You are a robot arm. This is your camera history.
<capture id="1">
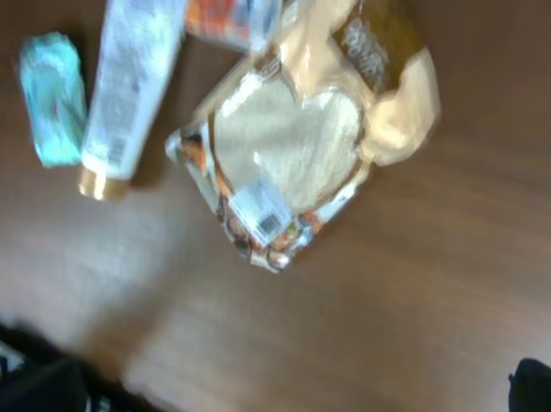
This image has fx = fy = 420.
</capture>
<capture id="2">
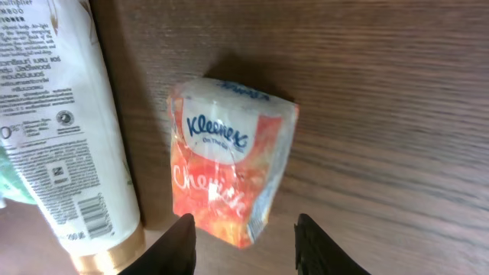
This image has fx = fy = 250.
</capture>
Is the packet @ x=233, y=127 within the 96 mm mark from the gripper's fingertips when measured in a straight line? yes
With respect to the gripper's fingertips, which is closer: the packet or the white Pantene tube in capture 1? the packet
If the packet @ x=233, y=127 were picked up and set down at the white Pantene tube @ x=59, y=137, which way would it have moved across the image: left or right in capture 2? left
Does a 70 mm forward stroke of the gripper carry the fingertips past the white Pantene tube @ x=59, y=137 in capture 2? yes
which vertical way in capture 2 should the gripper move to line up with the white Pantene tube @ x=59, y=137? up
